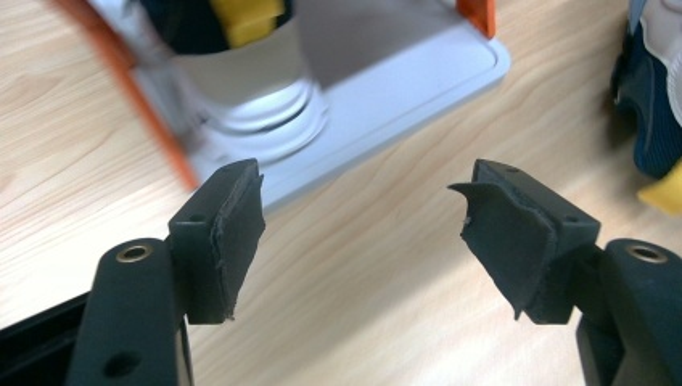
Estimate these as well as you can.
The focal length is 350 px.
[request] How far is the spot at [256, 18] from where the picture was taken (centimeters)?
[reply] 14.9 cm
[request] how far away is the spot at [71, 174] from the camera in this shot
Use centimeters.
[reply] 21.9 cm
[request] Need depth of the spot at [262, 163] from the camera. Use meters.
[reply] 0.218 m
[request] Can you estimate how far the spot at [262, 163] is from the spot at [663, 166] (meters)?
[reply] 0.233 m
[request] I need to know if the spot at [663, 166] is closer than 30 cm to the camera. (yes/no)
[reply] yes
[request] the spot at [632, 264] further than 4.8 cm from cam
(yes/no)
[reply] yes
